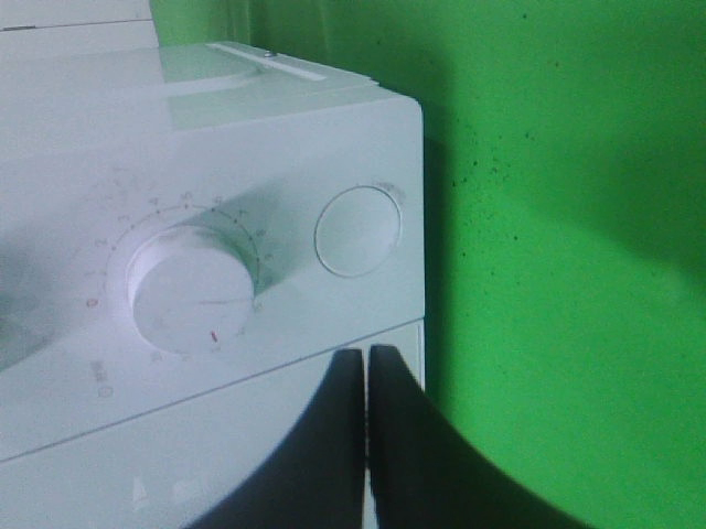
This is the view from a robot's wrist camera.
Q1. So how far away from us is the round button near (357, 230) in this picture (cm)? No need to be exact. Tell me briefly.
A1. Estimated at 20 cm.

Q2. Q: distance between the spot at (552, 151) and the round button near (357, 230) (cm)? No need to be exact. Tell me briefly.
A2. About 7 cm.

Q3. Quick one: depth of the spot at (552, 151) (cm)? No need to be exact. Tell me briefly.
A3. The depth is 17 cm.

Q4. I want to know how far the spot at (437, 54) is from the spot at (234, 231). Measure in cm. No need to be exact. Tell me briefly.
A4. Just about 10 cm.

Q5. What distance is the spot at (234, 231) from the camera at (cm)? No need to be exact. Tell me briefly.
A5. About 18 cm.

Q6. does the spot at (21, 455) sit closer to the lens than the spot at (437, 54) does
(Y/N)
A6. Y

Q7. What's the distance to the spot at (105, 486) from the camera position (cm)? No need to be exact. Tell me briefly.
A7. It's roughly 20 cm from the lens.

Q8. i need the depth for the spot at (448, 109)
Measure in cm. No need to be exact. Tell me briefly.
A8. About 21 cm from the camera.

